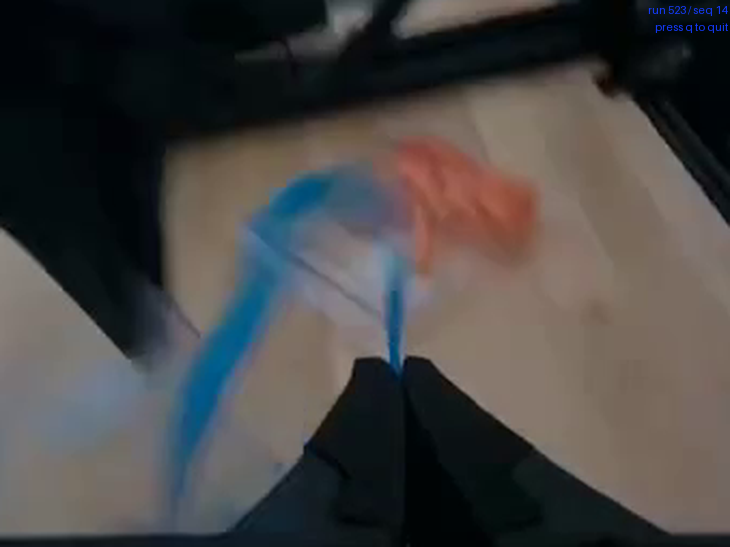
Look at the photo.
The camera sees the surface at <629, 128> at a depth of 494 millimeters.
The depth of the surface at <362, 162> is 516 millimeters.
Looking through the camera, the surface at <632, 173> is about 462 millimeters away.
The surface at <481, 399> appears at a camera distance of 362 millimeters.
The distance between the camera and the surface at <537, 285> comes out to 409 millimeters.
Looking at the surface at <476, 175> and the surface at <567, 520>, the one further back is the surface at <476, 175>.
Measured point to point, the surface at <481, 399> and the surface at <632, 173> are 201 millimeters apart.
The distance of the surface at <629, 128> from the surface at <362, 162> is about 190 millimeters.
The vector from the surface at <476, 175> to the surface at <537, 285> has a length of 84 millimeters.
